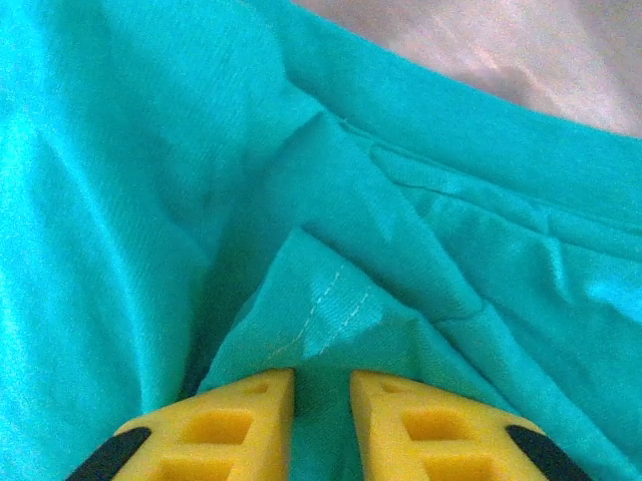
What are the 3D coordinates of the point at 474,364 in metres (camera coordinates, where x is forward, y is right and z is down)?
(0.083, 0.032, 0.027)

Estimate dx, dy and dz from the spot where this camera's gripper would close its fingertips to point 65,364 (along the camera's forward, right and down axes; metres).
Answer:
(0.001, -0.063, -0.004)

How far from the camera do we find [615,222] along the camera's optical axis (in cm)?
7.3

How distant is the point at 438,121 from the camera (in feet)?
0.247

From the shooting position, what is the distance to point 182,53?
0.083 meters

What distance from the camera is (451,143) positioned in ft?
0.249

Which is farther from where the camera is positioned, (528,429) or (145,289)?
(145,289)

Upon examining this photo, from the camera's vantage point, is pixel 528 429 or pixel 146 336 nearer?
pixel 528 429

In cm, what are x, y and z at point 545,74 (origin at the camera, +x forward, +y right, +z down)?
(6.8, 3.9, -2.9)

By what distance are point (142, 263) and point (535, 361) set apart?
86 millimetres

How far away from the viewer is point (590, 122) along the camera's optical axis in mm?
68

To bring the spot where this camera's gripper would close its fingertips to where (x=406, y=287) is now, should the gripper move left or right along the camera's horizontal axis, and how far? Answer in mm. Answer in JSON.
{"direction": "right", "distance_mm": 17}

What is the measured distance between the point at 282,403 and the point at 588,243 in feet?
0.218

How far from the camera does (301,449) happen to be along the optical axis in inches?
3.46

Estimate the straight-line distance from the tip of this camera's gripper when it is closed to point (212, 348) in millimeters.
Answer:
29

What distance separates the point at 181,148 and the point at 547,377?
93 mm

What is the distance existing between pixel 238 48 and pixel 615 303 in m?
0.092

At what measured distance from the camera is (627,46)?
64 mm

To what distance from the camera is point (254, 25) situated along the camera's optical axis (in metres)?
0.082

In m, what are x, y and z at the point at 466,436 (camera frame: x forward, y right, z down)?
(0.066, 0.024, 0.034)

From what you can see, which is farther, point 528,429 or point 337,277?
point 337,277

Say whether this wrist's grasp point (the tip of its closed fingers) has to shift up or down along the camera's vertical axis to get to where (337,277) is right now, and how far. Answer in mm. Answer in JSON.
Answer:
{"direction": "up", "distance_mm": 27}

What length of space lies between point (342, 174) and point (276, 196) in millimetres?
16

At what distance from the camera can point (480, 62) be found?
0.231 feet

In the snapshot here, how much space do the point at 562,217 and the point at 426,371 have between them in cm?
4.0
